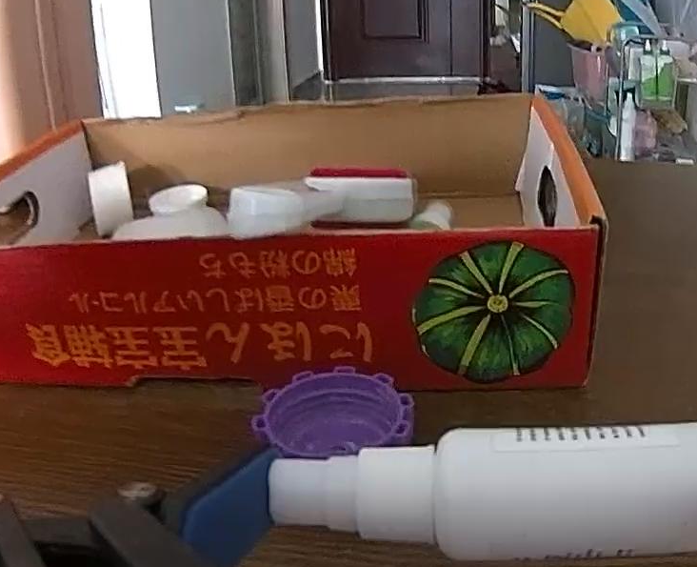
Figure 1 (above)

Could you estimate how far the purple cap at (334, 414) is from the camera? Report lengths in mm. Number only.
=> 235
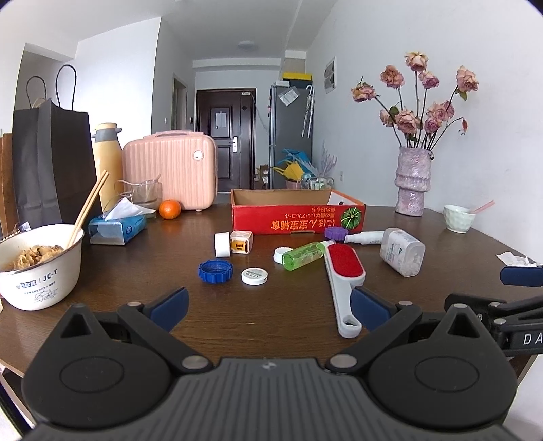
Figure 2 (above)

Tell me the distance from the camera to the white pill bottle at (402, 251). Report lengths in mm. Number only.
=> 387
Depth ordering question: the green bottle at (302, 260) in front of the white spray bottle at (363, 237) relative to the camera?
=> yes
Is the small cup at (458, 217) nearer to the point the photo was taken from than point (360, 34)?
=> yes
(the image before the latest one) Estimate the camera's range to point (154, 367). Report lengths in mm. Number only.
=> 288
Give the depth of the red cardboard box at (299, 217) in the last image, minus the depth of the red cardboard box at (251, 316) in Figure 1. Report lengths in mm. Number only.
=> 313
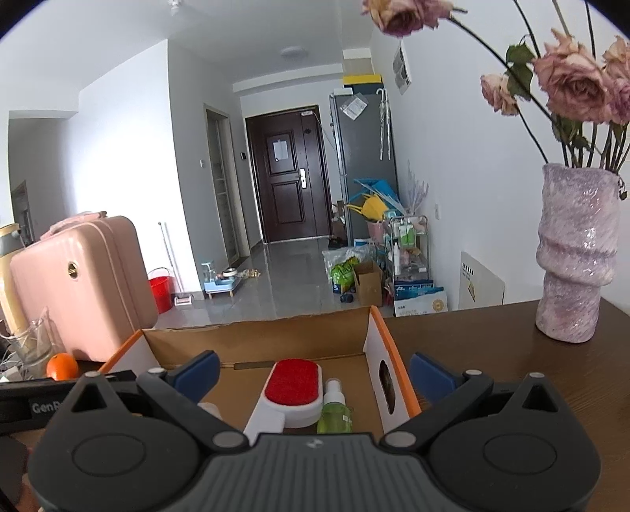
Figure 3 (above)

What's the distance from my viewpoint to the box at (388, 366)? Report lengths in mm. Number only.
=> 264
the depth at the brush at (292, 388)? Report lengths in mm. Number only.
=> 246
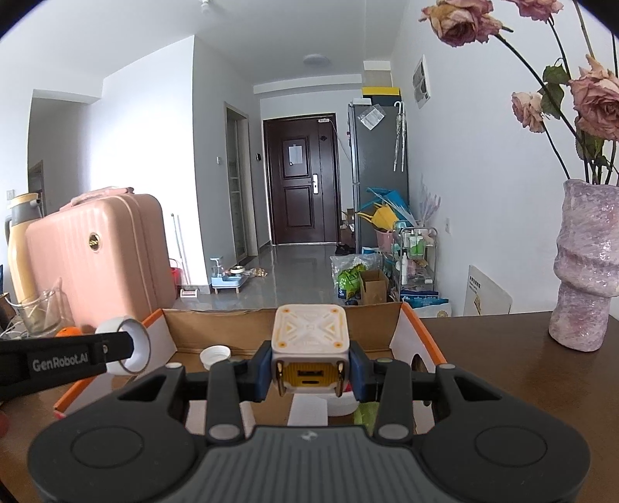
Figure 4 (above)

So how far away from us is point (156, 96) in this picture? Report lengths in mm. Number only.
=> 2158
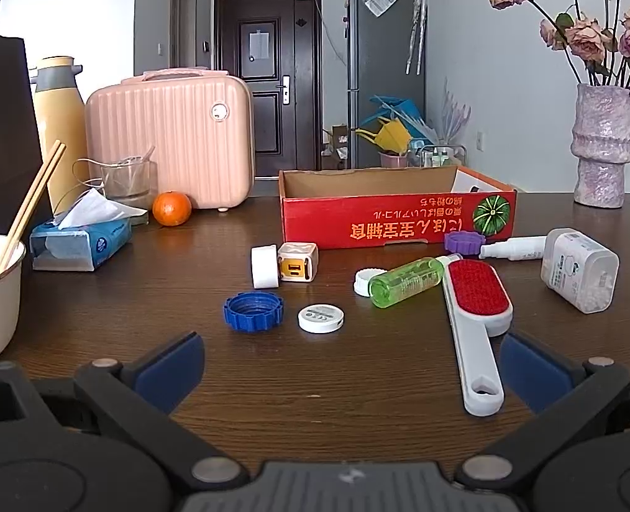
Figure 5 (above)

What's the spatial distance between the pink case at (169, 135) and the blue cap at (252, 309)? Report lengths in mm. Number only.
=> 453
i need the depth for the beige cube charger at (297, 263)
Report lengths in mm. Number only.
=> 505
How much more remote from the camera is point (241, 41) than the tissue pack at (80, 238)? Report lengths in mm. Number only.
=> 4083
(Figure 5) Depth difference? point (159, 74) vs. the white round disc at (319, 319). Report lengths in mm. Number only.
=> 393
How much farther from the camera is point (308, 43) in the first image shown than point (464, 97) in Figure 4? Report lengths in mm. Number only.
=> 3492
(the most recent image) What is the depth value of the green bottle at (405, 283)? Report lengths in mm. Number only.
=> 446
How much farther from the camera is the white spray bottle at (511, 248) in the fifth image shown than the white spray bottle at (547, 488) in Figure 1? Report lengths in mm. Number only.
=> 417
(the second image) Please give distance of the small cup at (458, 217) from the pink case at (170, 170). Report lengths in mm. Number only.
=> 883
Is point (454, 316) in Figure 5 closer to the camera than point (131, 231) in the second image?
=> yes
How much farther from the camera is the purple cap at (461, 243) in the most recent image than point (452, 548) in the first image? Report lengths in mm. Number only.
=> 435
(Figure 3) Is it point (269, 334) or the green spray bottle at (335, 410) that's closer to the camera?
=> green spray bottle at (335, 410)
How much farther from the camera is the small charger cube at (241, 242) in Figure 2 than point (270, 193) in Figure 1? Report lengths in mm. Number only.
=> 242
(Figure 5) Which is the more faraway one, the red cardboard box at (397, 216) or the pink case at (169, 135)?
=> pink case
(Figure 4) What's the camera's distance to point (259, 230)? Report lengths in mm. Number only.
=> 4315
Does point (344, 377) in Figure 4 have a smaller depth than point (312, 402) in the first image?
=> yes
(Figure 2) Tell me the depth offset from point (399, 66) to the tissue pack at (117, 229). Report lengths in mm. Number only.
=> -580
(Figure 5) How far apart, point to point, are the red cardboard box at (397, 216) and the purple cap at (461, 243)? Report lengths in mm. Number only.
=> 92
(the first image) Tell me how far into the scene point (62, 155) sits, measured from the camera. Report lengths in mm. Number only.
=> 458
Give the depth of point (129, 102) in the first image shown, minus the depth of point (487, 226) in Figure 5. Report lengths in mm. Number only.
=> 2194
